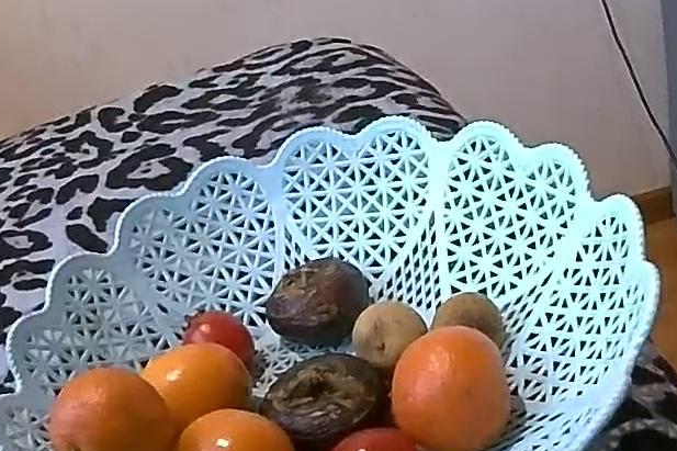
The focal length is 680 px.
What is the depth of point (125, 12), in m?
1.145
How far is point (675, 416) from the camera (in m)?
0.203
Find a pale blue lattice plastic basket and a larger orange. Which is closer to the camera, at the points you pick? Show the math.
Pale blue lattice plastic basket: pixel (486, 212), depth ≈ 26.5 cm
Larger orange: pixel (449, 381), depth ≈ 18.8 cm
Comparison: 18.8 < 26.5
Answer: larger orange
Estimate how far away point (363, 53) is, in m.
0.571
